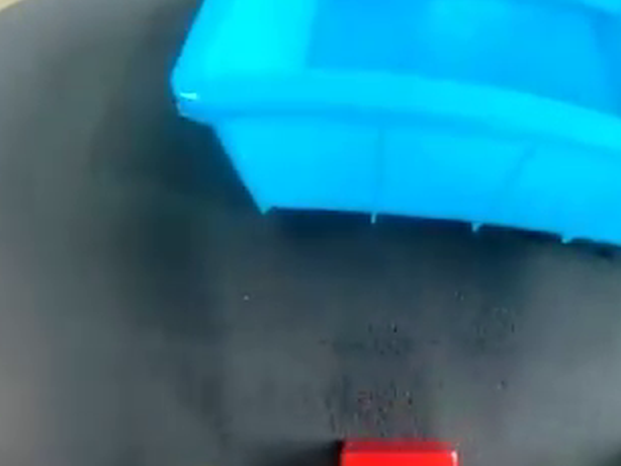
Does the camera see the spot at <59, 53> from a shorter distance than the spot at <559, 96>? Reply YES or NO.
NO.
Work out how far the spot at <615, 357> is from the camera's viewpoint. Reply in plain English.
About 11.5 cm.
Give me the range from the camera to the spot at <270, 282>. Reply in plain English.
It's 13.6 cm away.
At what distance from the camera does the spot at <209, 355> appear? Reply in plain English.
Looks like 12.9 cm.
